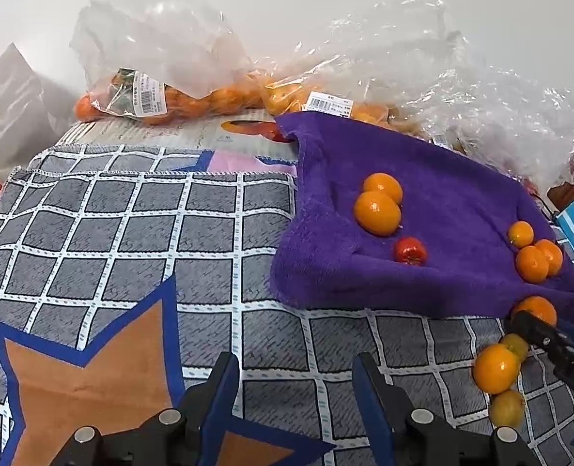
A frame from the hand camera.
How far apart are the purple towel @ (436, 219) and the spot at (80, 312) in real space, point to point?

Somewhere around 29.7cm.

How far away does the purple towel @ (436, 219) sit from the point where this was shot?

I'd say 26.4cm.

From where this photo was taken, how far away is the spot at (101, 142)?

I'd estimate 26.3cm.

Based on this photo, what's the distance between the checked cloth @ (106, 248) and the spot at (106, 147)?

They're about 13.3cm apart.

